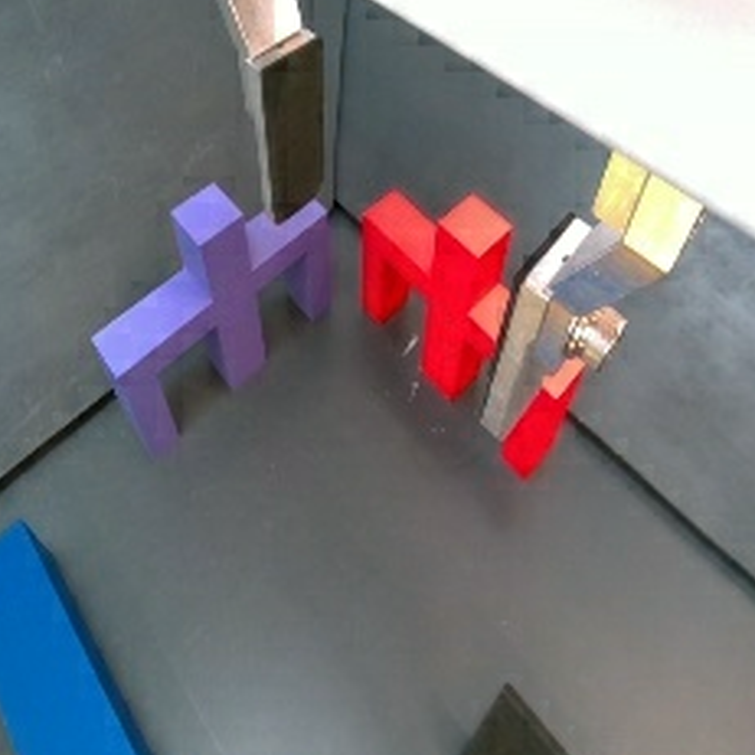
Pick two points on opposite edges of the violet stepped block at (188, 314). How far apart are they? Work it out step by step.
True span: about 15.5 cm
Opposite edges: (111, 382), (315, 204)
Apparent span = sqrt((315 - 111)^2 + (382 - 204)^2) = 271 px
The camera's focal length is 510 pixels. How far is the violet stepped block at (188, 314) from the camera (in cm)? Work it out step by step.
Distance = focal length * true span / apparent span = 510 * 15.5 / 271 = 29.2 cm
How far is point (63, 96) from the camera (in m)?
0.324
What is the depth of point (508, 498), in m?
0.318
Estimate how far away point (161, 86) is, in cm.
35.6
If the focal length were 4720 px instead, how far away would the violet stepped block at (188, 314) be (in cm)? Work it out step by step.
Distance = focal length * true span / apparent span = 4720 * 15.5 / 271 = 270.0 cm
